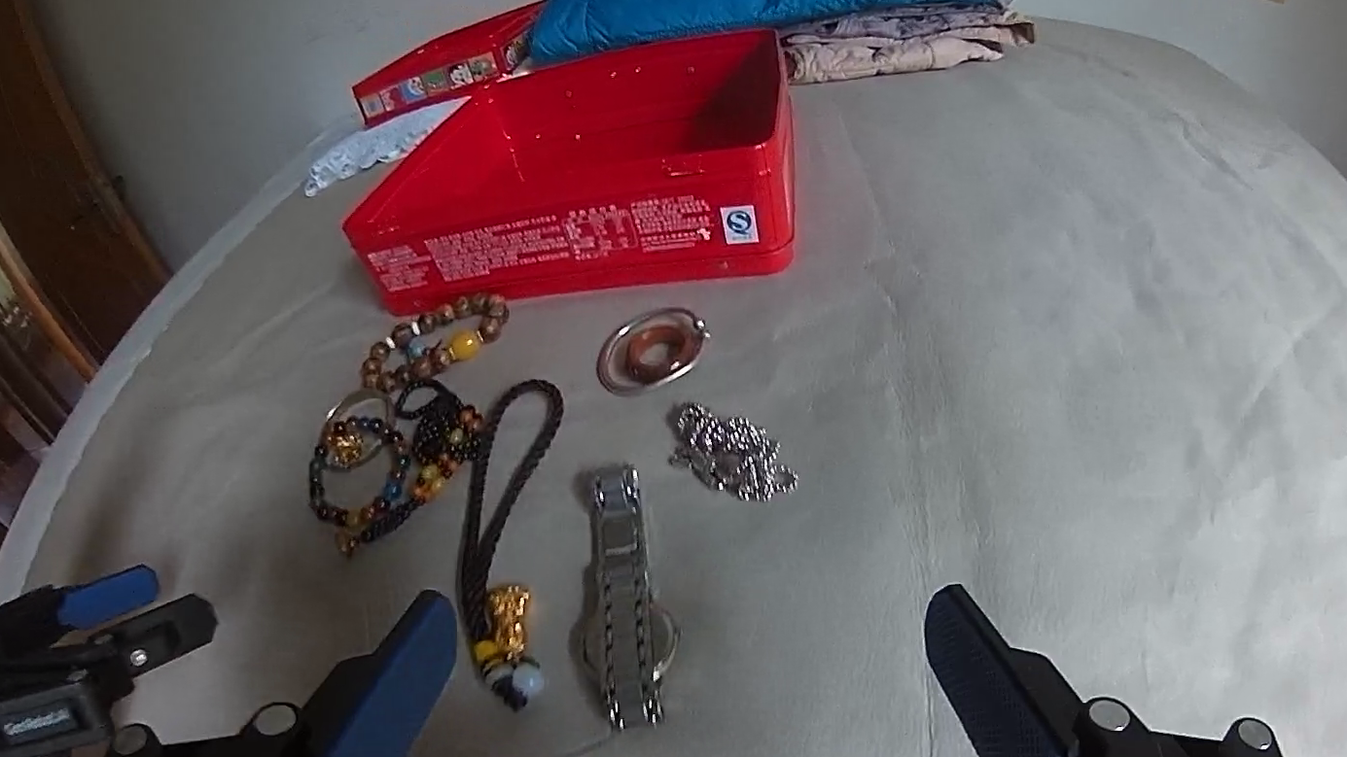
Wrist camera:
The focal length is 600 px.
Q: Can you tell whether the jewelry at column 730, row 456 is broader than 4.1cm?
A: no
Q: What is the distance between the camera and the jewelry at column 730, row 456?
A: It's roughly 8.4in from the lens.
